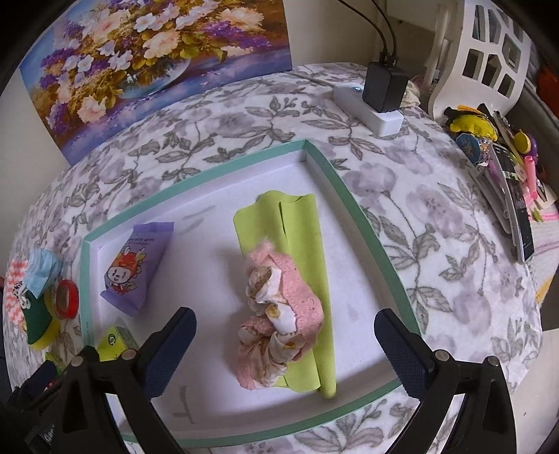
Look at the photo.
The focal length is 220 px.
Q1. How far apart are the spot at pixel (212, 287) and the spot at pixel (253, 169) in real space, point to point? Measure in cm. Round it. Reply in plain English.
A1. The 3D distance between the spot at pixel (212, 287) and the spot at pixel (253, 169) comes to 12 cm.

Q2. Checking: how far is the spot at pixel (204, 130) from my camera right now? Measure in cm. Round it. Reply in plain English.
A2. From the lens, the spot at pixel (204, 130) is about 27 cm away.

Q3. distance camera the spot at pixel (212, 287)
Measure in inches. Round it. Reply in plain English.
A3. The estimated depth of the spot at pixel (212, 287) from the camera is 7 in.

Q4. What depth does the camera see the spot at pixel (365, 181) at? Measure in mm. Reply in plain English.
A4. Looking through the camera, the spot at pixel (365, 181) is about 213 mm away.

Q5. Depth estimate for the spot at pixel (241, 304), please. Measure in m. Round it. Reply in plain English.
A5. In this image, the depth of the spot at pixel (241, 304) is roughly 0.17 m.

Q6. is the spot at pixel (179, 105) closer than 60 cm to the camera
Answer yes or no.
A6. yes

